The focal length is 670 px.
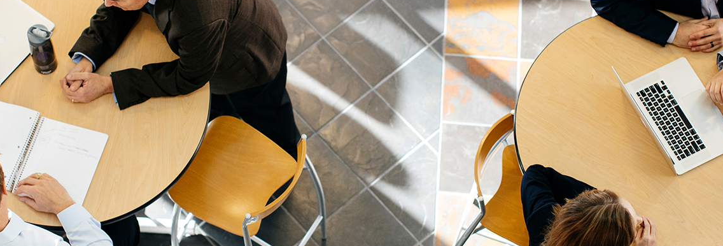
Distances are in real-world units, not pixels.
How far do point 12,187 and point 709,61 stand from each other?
2.63 meters

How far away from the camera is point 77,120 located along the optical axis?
8.02 feet

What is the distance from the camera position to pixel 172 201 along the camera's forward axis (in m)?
3.42

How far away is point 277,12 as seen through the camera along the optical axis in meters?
2.76

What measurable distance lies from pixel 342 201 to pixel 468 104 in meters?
0.87

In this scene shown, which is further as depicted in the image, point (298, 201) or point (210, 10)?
point (298, 201)

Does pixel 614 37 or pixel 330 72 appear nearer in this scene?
pixel 614 37

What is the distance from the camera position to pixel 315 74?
12.2 feet

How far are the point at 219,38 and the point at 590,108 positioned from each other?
1.40 m

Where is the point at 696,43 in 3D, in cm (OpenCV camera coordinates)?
(131, -31, 262)

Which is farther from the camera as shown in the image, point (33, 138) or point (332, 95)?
point (332, 95)

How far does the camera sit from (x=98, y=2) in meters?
2.68

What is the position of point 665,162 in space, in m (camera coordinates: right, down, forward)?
(1.11, 0.14, 2.46)

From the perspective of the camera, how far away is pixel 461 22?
12.5ft

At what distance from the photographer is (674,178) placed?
243 centimetres

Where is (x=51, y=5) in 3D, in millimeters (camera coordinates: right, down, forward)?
(-1238, -470, 2663)

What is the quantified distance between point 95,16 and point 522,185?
171 cm

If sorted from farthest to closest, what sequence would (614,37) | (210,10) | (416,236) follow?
(416,236), (614,37), (210,10)

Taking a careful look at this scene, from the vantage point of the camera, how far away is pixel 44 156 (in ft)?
7.79

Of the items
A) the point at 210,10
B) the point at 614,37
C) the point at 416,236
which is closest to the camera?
the point at 210,10

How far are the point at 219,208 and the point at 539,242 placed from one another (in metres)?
1.22

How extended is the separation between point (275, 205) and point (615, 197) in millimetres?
1169

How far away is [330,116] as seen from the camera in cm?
362
